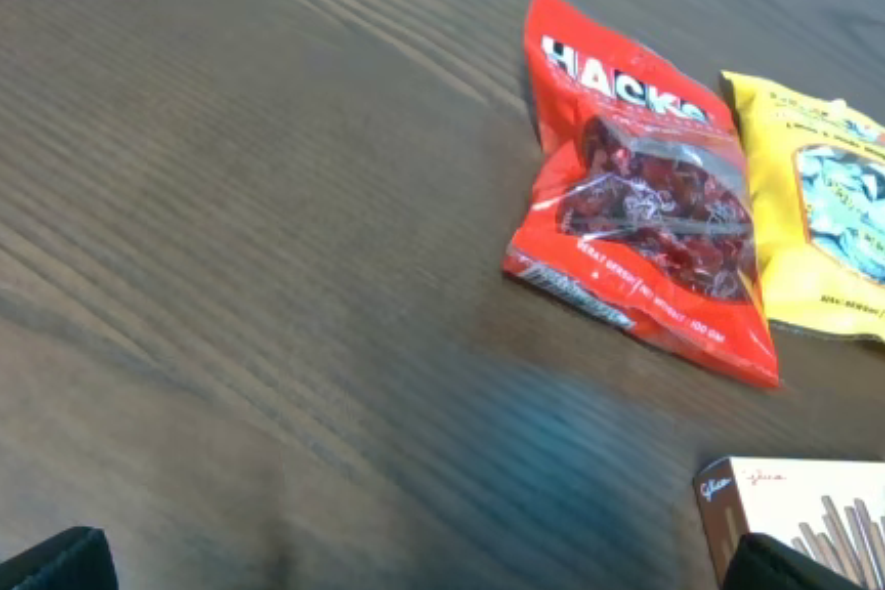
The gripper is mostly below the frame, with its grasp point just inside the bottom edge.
Question: how far forward along the gripper's axis is the yellow packet near (853,238) relative to the finger tips
Options: 390 mm | 187 mm | 816 mm | 1704 mm
Answer: 187 mm

Question: Give me the in-plane correction for aiming the gripper at the red packet near (636,238).
Options: right by 76 mm; up by 0 mm | left by 76 mm; up by 0 mm
Answer: right by 76 mm; up by 0 mm

Question: Is the yellow packet near (853,238) on the gripper's right or left side?
Options: left | right
Answer: right

Question: Depth estimate for the red packet near (636,238), please.
Options: 227 mm | 498 mm
Answer: 227 mm

